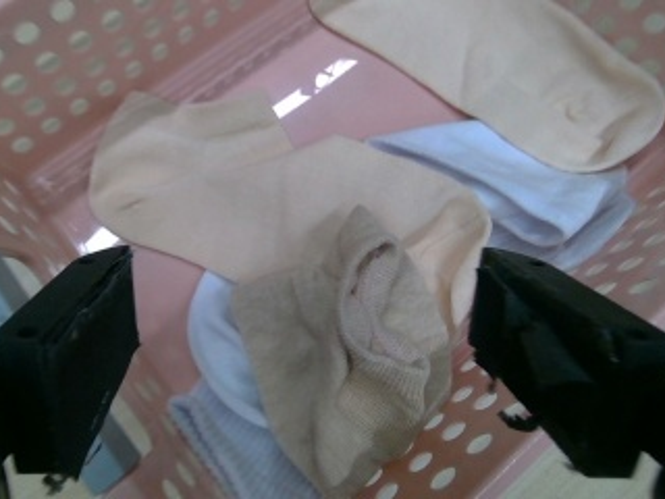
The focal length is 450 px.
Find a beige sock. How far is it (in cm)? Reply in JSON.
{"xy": [337, 317], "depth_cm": 15.5}
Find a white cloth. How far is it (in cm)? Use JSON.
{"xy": [557, 211], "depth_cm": 18.2}
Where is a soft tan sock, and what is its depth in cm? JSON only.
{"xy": [506, 57], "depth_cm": 23.2}
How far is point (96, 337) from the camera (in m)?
0.080
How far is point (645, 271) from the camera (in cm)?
15.2
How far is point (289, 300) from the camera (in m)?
0.174
